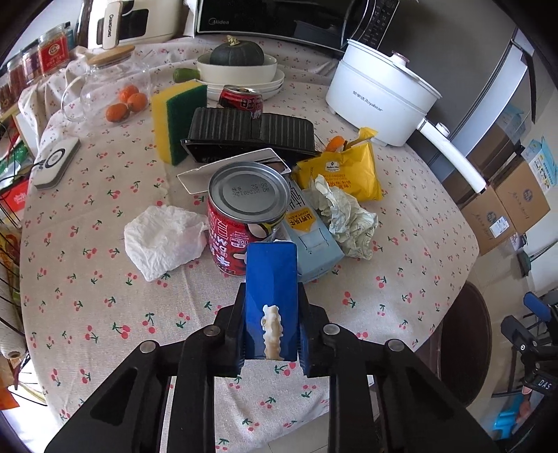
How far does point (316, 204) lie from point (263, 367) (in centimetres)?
15.4

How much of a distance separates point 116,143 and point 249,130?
0.750 ft

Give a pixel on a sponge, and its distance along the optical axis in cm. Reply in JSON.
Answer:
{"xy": [178, 122], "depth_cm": 18.8}

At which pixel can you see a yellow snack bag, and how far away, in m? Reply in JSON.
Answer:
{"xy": [345, 171], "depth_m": 0.247}

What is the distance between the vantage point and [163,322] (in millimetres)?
148

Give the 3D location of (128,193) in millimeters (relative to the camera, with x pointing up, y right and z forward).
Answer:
(46, -161, 197)

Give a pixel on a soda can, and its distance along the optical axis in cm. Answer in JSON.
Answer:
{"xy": [241, 101], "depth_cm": 20.6}

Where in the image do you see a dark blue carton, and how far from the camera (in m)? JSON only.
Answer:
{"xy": [271, 289], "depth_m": 0.093}

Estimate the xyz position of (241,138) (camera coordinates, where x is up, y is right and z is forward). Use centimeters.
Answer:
(7.3, -2.3, 14.9)

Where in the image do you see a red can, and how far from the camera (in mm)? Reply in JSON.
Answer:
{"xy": [244, 216], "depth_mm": 118}

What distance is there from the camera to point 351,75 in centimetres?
30.7

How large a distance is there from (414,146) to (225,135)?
2.138 feet

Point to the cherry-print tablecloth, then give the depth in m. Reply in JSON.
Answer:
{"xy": [105, 314], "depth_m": 0.135}

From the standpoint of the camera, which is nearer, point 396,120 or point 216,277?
point 216,277

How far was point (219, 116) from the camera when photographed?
0.476ft

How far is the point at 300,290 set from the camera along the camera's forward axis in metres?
0.104

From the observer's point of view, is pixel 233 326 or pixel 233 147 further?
pixel 233 147

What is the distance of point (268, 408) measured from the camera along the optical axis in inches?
5.08

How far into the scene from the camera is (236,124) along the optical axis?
0.487 ft

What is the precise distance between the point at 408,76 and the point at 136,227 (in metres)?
0.448

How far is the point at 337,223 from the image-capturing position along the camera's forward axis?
0.177m

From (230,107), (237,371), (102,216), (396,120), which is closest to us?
(237,371)

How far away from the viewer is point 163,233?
0.523 feet
